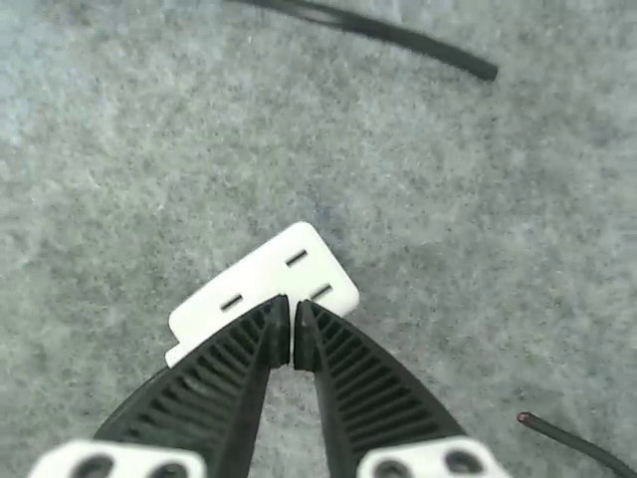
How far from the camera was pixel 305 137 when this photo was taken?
0.475ft

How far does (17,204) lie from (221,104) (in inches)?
2.77

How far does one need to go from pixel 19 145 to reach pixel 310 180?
90 millimetres

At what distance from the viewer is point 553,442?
15.4 cm

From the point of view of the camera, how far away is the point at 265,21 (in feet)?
0.47

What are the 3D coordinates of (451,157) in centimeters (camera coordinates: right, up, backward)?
(4.1, 2.7, -14.8)

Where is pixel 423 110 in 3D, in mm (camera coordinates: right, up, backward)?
(31, 42, -147)

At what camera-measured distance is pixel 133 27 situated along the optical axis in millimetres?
140

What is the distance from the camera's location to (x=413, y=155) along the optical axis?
5.80 inches

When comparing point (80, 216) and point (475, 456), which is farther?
point (80, 216)

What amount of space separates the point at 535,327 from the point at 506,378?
0.066 feet

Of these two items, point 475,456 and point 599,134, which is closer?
point 475,456

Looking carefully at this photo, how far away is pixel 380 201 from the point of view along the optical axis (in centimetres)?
14.7

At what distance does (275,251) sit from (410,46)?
7.9cm

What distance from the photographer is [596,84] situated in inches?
5.91

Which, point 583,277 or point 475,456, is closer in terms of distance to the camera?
point 475,456

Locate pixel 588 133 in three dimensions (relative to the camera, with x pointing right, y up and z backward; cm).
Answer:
(8.7, 3.5, -15.1)

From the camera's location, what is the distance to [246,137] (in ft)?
0.47

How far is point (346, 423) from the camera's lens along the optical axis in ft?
0.28
